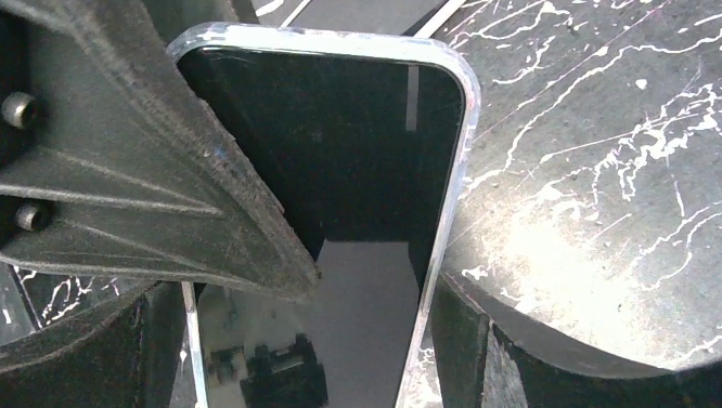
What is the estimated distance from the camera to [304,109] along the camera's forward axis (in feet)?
0.356

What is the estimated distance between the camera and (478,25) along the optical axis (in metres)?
0.284

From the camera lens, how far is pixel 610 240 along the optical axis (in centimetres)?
24.9

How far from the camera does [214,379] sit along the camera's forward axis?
0.158m

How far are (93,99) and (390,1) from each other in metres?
0.237

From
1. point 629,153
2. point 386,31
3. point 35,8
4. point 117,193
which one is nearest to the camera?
point 35,8

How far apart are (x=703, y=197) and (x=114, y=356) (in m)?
0.270

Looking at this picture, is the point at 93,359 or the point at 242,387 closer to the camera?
the point at 93,359

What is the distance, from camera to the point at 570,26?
27.0 centimetres

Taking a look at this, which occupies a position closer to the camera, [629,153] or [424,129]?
[424,129]

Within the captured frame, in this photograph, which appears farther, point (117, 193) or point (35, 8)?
point (117, 193)

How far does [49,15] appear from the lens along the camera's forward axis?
0.074m

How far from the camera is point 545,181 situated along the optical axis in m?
0.262

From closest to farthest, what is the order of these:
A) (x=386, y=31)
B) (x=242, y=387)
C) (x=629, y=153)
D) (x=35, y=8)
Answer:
(x=35, y=8)
(x=242, y=387)
(x=629, y=153)
(x=386, y=31)

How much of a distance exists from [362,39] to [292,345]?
9.8 cm

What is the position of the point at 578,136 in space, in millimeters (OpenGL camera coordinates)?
(117, 36, -261)

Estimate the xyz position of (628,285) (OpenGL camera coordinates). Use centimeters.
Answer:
(13.6, -4.2, -24.4)

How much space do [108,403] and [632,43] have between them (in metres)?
0.289

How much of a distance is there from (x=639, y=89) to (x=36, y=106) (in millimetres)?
273

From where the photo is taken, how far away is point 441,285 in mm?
128

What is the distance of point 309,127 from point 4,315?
37.4cm

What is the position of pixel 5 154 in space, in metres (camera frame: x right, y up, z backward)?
(-0.069, 0.010, -0.088)

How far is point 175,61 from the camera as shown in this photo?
0.097m
